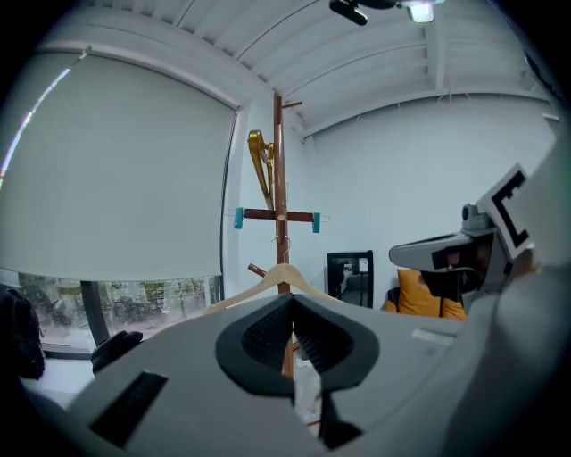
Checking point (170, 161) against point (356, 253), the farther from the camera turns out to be point (356, 253).
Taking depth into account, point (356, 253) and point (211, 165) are 135.6 cm apart.
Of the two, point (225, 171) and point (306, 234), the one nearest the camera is point (225, 171).
